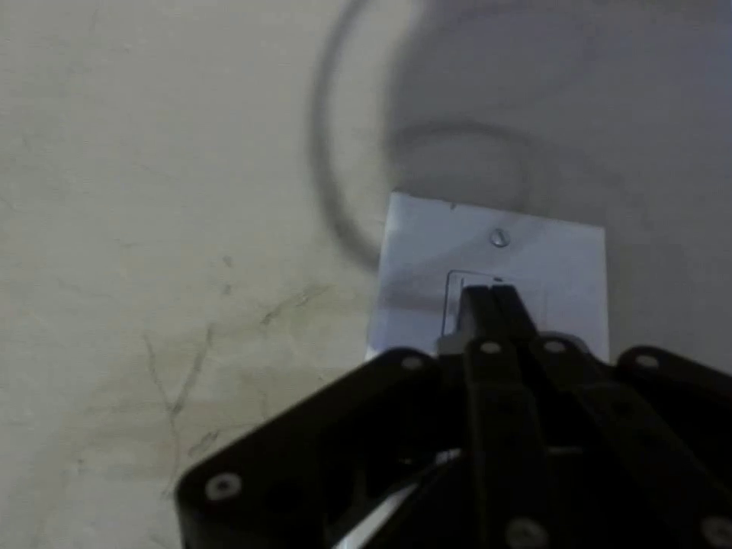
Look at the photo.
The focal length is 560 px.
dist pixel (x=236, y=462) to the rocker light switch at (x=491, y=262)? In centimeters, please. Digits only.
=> 12.5
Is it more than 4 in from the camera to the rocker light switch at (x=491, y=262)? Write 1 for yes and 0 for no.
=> 1
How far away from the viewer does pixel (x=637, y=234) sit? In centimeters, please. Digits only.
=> 20.5
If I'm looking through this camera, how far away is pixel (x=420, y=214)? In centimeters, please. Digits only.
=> 19.9
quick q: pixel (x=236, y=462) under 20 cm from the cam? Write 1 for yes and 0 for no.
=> 1
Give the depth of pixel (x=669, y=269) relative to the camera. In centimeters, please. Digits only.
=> 20.1
